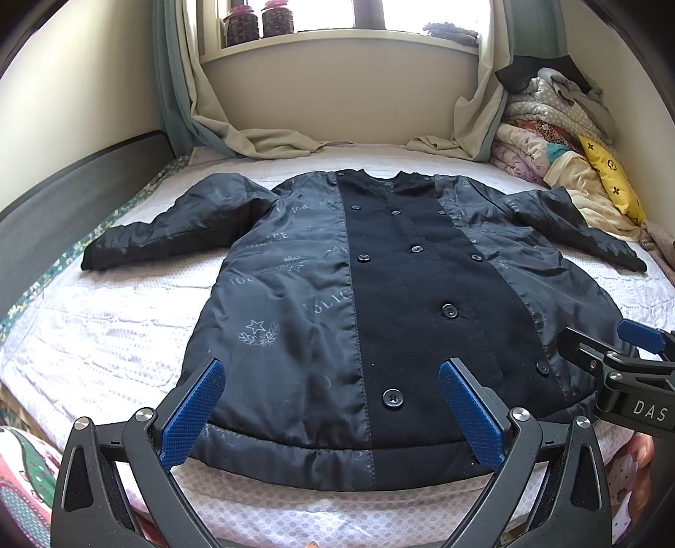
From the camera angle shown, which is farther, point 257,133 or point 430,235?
point 257,133

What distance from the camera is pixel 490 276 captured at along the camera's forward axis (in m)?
0.247

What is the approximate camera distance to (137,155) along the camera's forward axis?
0.727 metres

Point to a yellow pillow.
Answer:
[607, 184]

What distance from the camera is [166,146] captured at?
90.3 cm

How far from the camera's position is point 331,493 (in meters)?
0.125

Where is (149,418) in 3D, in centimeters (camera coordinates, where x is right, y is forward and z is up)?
(-6.0, 6.3, -4.4)

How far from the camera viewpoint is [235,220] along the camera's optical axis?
35.8 cm

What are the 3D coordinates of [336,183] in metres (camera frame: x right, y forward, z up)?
(0.014, 0.500, 0.208)

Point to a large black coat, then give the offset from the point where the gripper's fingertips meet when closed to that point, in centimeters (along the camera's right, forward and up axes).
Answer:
(379,296), offset (4.6, 10.5, 2.6)

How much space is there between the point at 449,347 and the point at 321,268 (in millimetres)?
150

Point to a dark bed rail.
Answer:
[63, 190]

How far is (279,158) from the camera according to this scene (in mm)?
813

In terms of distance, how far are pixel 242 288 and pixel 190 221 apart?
189 millimetres

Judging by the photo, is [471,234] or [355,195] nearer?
[471,234]

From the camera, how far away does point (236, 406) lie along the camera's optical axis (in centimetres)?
15.0

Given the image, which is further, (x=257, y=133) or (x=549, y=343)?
(x=257, y=133)

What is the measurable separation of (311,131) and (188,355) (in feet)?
3.413

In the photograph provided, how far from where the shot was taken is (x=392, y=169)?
668 millimetres

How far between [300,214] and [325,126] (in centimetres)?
78.9
